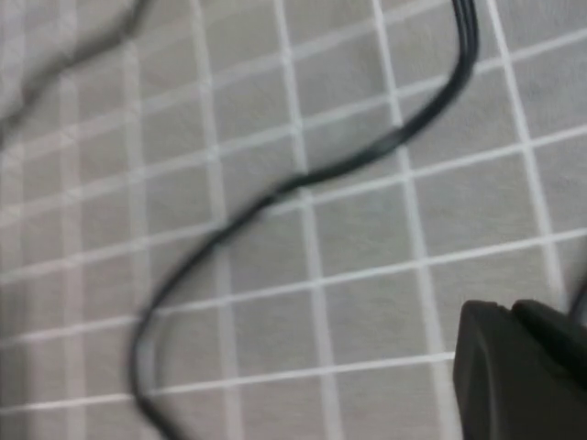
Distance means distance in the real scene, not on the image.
how far between the point at <89, 146> and the point at <459, 114>
21.2 centimetres

What's the distance from my viewpoint to the point at <164, 315>?
28.8 centimetres

Which is the more distant of the point at <89, 146> and the point at <521, 281>?
the point at <89, 146>

Range to the point at <98, 408>?
29.8 centimetres

Checking: how far is the point at <403, 165> from my camera right now?
24.6 centimetres

How far from the camera would you say the point at <461, 144> is?
23.7 centimetres

